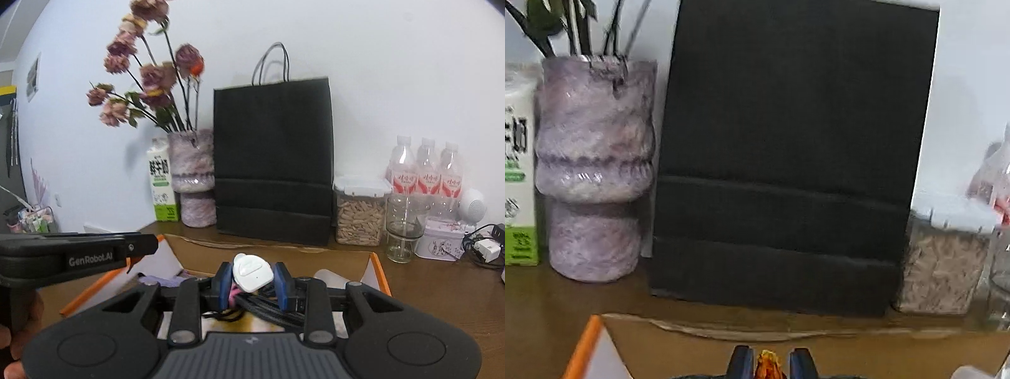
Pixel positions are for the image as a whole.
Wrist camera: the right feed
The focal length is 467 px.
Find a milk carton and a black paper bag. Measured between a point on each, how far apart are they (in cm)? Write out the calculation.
Milk carton: pixel (507, 175), depth ≈ 45.5 cm
Black paper bag: pixel (795, 150), depth ≈ 44.0 cm
Gap across the image ≈ 31.8 cm
Depth gap = 45.5 - 44.0 = 1.5 cm
Total distance = √(gap across the image² + depth gap²) = √(31.8² + 1.5²) = 31.8 cm
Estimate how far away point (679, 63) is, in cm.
41.1
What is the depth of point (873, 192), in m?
0.449
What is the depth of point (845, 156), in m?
0.440
